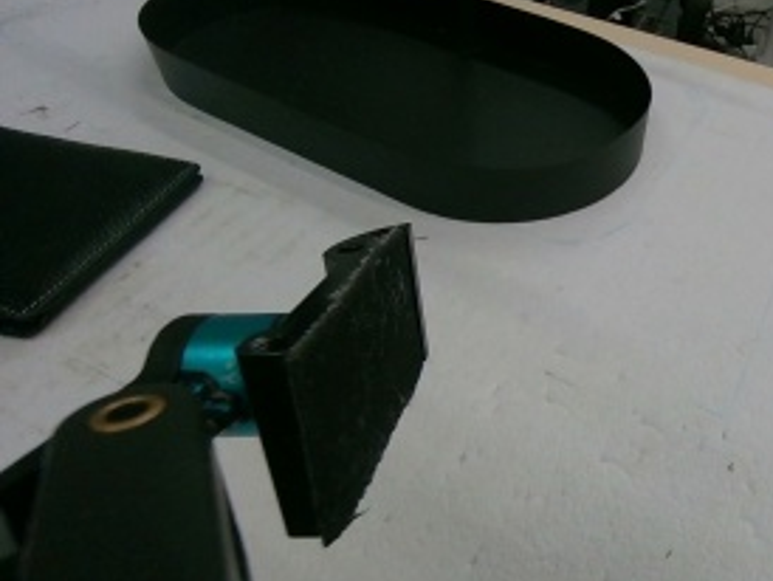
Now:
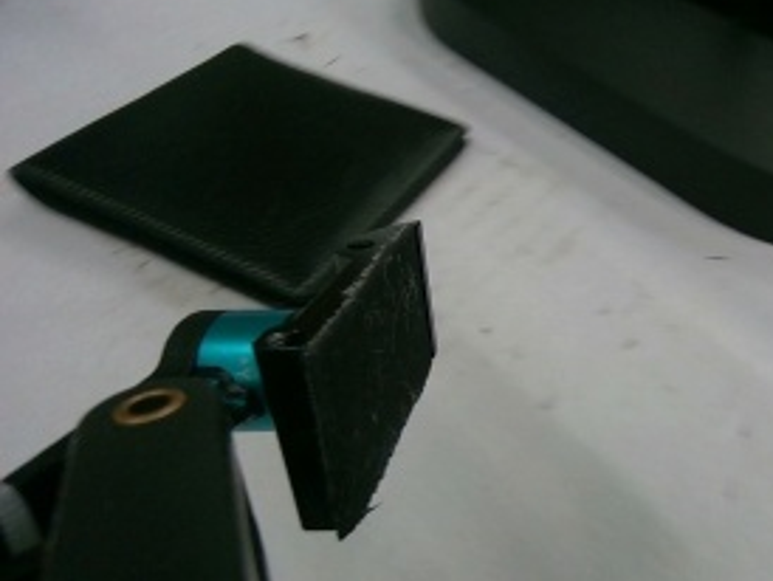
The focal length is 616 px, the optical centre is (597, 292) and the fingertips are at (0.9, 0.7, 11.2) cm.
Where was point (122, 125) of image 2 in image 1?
out of view
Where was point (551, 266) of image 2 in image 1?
[276, 265]
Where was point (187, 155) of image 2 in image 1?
out of view
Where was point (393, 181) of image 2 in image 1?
[124, 217]
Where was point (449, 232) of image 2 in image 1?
[183, 251]
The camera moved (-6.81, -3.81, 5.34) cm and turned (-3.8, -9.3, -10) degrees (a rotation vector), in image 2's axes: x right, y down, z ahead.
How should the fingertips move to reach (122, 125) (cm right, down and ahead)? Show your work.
Match in image 1: out of view, so can't triangulate
Estimated depth ≈ 21.6 cm
Right of the camera ≈ -16.9 cm
Down from the camera ≈ -5.9 cm
From the fingertips = (right, down, depth) - fingertips = (-16.9, -5.9, 21.6) - (0.9, 0.7, 11.2) = (-17.8, -6.6, 10.4) cm
If I closed now, would that point be between the fingertips? no
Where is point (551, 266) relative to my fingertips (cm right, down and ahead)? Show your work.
Match in image 1: (276, 265)
Lens distortion: small
Without the rotation = (276, 265) rotated by (3.8, 9.3, 10) degrees = (404, 183)
Shift in x = 404 - 551 = -147 px
Pixels from centre = 404 - 597 = -193 px
Depth = (focal length × move right - pixels from centre × move ahead) / shift = (616 × (-6.81) - (-193) × 5.34) / (-147) = (-4194.96 - (-1030.62)) / (-147) = -3164.34 / (-147) = 21.5 cm
Right of the camera = (x - centre x) × depth / focal length = (551 - 597) × 21.5 / 616 = -1.6 cm
Down from the camera = (y - centre y) × depth / focal length = (266 - 292) × 21.5 / 616 = -0.9 cm
From the fingertips = (right, down, depth) - fingertips = (-1.6, -0.9, 21.5) - (0.9, 0.7, 11.2) = (-2.5, -1.6, 10.3) cm
If I closed now, would that point be between the fingertips? no
